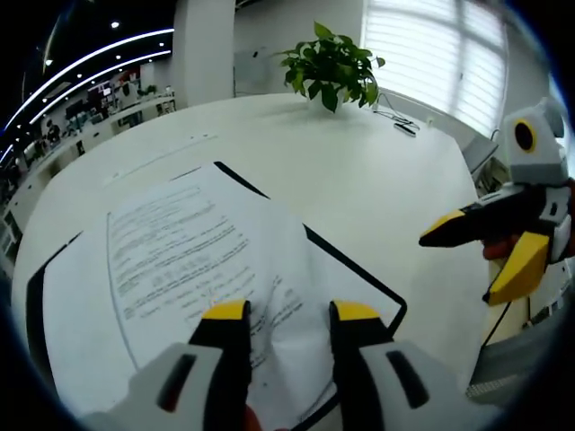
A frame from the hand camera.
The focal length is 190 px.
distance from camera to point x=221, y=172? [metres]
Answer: about 0.250 m
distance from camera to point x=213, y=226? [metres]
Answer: about 0.173 m
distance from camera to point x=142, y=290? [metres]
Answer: about 0.113 m
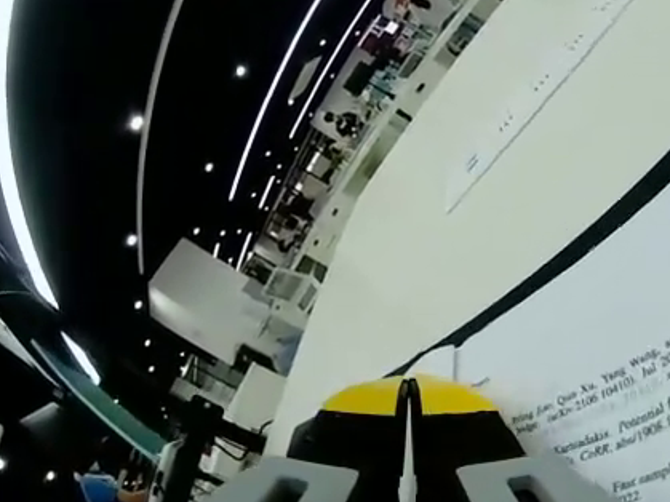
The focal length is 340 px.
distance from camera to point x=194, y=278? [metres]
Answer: about 4.544 m
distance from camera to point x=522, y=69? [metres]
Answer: about 0.241 m
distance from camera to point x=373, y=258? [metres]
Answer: about 0.408 m
